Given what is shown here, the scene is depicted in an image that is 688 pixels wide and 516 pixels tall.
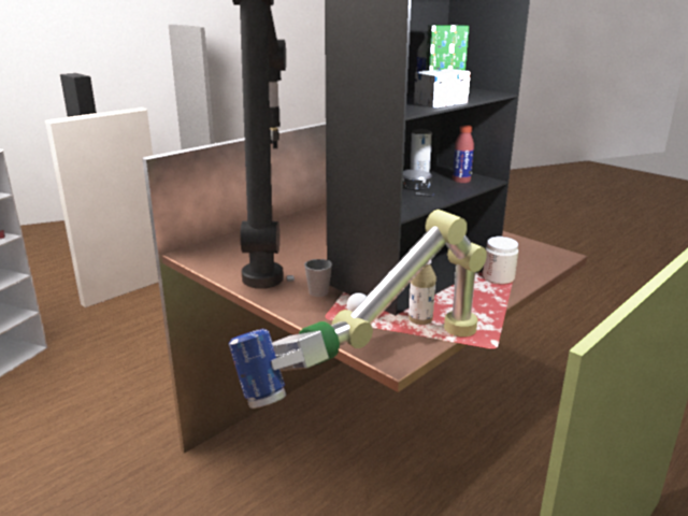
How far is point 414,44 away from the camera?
5.324 feet

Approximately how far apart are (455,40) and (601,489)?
3.530 feet

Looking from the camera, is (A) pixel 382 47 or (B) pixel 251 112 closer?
(A) pixel 382 47

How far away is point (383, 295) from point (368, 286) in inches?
11.90

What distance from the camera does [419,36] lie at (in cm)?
162.8

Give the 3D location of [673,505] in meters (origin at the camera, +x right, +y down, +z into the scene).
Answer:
(1.039, 0.781, 1.907)

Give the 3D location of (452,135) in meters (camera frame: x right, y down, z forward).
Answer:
(0.317, -0.357, 1.792)

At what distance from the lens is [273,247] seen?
62.96 inches

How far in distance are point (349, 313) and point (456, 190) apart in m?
0.553

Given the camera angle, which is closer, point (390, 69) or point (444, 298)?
point (390, 69)

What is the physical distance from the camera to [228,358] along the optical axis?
215.3 centimetres

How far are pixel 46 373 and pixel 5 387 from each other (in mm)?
152

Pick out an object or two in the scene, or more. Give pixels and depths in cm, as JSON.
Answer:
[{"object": "box", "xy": [441, 87], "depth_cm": 141.1}, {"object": "can", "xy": [416, 180], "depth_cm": 160.8}, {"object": "cup", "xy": [318, 276], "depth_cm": 156.1}, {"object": "bottle", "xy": [423, 297], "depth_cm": 143.0}]

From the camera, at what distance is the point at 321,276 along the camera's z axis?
61.53 inches

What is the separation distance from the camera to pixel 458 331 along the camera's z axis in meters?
1.403

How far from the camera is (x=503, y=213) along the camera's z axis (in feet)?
5.709

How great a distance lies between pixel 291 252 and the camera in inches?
73.16

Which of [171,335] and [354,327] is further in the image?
[171,335]
